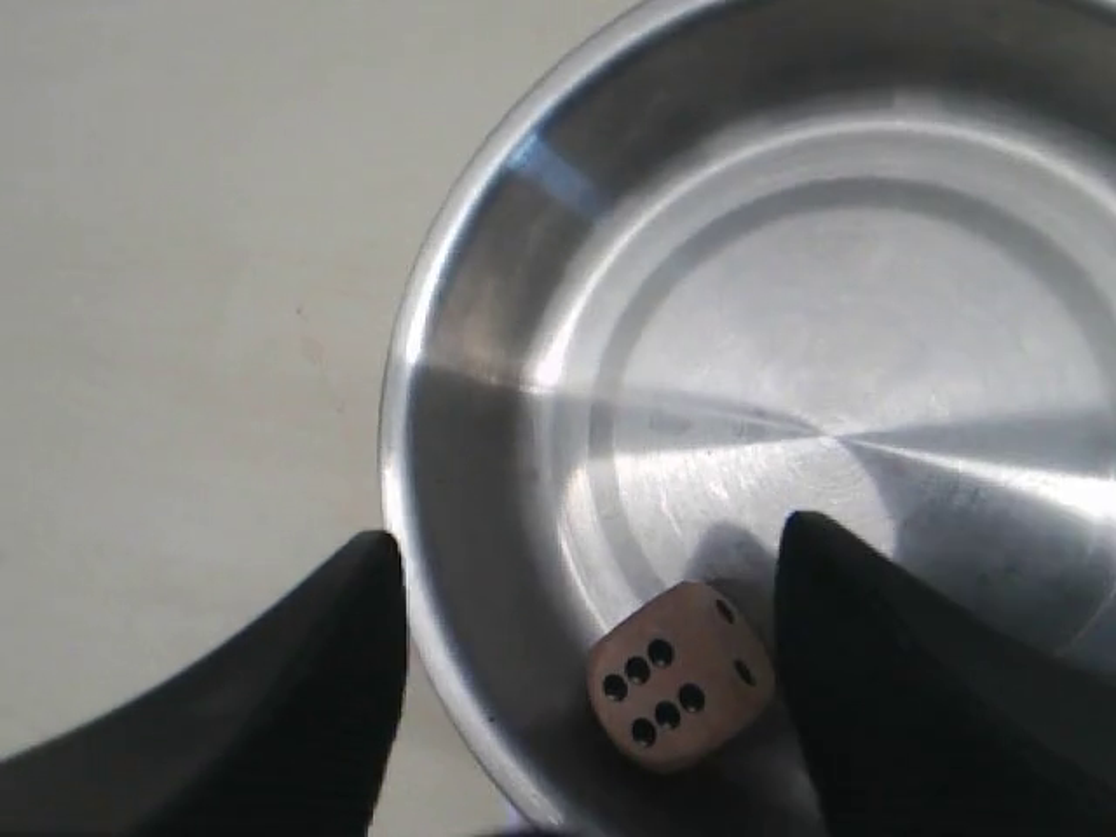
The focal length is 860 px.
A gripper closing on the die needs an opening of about 1.4 inches.
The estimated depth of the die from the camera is 6.5 inches.
